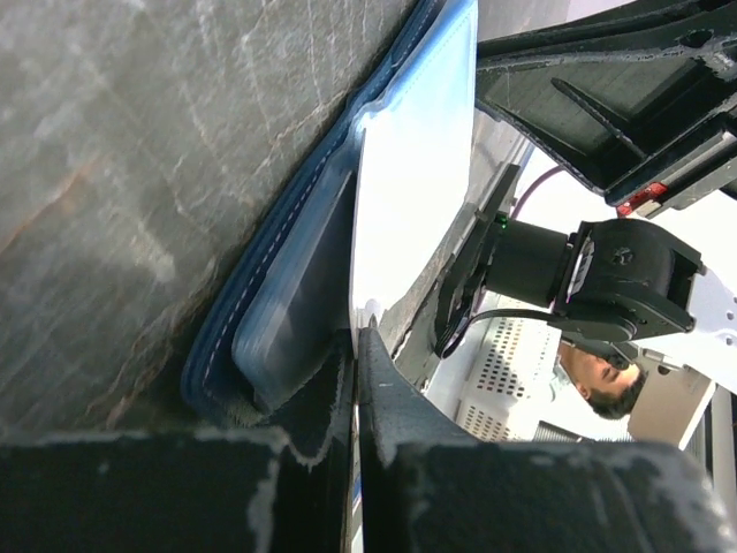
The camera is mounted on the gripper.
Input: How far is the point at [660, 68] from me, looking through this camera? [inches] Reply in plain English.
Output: 7.2in, roughly.
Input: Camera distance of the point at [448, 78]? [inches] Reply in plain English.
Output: That's 6.2in.
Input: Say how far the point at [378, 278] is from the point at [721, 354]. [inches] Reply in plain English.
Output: About 13.0in apart.
